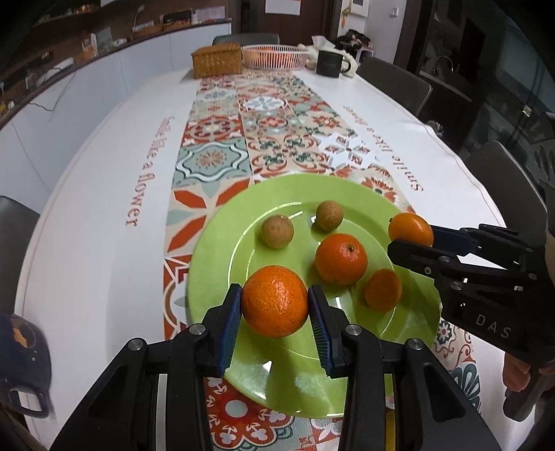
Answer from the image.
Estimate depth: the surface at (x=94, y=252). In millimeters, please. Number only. 175
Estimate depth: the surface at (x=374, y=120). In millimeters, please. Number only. 371
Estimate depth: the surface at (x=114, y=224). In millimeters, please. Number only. 197
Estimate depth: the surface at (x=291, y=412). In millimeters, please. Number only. 100
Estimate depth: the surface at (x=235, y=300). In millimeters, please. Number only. 98
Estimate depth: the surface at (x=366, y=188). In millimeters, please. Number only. 210
